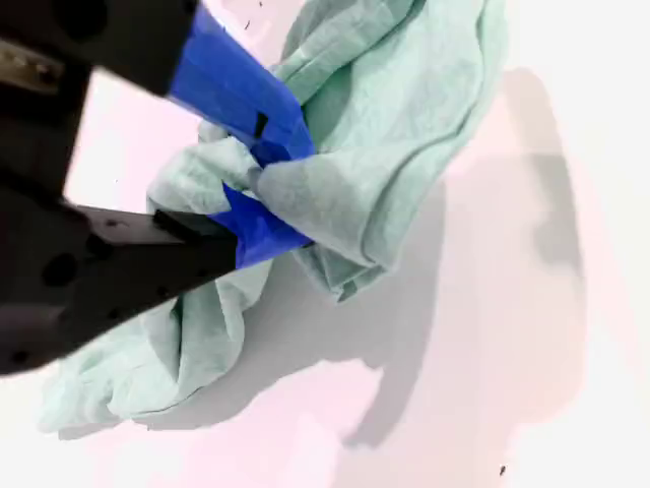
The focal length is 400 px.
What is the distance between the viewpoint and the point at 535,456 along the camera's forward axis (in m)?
0.115

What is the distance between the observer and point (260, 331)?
0.189m

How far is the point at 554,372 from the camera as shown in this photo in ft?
0.389

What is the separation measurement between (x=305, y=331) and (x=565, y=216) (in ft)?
0.358

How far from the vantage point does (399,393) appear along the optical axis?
0.144 m

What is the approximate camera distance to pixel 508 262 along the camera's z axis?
135mm

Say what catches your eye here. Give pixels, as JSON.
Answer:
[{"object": "tshirt", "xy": [405, 102]}]

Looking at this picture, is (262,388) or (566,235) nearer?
(566,235)

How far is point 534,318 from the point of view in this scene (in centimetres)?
12.5

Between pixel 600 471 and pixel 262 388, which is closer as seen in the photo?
pixel 600 471

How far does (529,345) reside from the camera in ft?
0.408

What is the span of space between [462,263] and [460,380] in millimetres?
40

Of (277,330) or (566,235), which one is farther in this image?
(277,330)

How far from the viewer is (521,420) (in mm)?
120

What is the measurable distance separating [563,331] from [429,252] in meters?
0.052

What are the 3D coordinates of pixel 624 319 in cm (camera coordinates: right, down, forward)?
(8.4, 2.0, 11.3)

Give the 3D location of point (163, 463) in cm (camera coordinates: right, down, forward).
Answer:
(-8.4, 10.9, 20.2)
